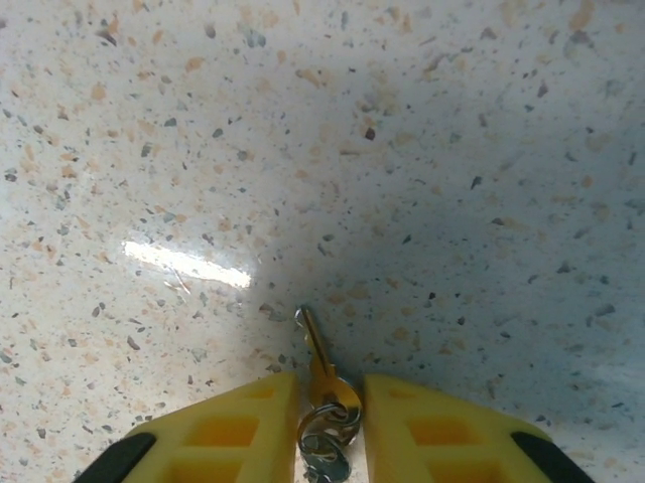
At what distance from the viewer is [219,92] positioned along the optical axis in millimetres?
76

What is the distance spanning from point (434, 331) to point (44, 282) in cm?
9.3

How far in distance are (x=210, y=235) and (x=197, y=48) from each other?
37mm

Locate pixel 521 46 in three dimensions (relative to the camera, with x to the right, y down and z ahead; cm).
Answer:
(3.4, -3.4, 6.7)

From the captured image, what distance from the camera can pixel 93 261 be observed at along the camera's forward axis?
9.2cm

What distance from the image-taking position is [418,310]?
0.276 feet

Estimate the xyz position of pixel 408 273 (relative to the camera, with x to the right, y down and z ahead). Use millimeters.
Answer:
(18, 6, 82)

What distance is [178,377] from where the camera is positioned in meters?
0.10

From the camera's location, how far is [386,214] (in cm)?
7.9

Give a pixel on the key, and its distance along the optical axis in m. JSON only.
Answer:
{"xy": [323, 365], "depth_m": 0.090}

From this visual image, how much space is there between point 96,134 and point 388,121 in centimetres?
6.0

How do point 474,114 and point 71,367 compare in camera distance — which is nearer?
point 474,114

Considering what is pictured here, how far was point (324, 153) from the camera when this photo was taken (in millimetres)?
77

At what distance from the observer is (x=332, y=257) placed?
0.08m

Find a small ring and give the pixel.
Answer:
(330, 434)

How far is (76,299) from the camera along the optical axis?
0.10m

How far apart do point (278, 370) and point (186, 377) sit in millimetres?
24
